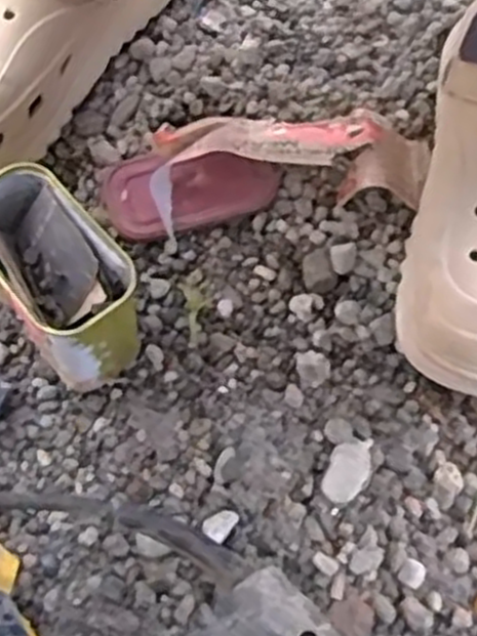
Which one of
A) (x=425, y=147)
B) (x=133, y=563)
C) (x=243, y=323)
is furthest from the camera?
(x=425, y=147)

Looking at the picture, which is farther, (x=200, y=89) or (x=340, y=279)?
(x=200, y=89)

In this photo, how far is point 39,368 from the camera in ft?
1.442

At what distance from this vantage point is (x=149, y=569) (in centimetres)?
38.7

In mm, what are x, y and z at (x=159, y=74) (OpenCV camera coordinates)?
(-53, -166, 525)

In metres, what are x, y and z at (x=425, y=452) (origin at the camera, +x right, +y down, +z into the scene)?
(0.094, 0.067, 0.431)

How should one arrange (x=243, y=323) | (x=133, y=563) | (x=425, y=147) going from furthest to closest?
1. (x=425, y=147)
2. (x=243, y=323)
3. (x=133, y=563)

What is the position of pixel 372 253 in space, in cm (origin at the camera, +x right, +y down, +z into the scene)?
(7.8, -3.9, 47.6)

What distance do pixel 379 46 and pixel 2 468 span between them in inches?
14.72

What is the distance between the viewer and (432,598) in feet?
1.308

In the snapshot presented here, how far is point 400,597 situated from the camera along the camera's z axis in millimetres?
397

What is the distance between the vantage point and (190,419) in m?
0.429

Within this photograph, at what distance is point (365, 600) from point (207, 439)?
0.104 m

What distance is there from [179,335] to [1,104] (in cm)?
16.3

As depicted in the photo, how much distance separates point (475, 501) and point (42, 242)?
0.255 metres

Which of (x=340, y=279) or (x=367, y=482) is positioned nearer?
(x=367, y=482)

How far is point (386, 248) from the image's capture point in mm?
478

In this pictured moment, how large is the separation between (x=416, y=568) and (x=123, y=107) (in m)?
0.322

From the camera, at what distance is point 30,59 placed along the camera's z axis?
438mm

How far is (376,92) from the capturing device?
53.3 centimetres

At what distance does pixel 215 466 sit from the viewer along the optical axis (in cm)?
41.3

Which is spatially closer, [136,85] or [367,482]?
[367,482]

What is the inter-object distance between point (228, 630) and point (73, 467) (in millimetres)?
137
